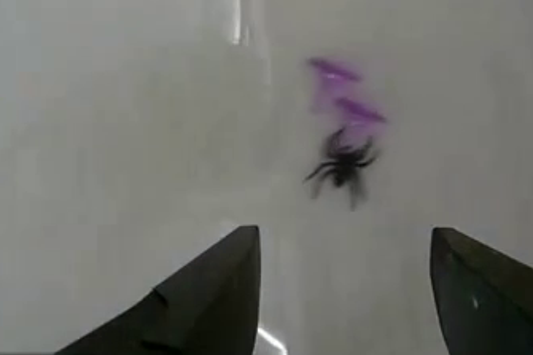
How far should I advance the hand so its fingertips are level with the black spider near (x=341, y=167) (m)?
Answer: ~0.114 m
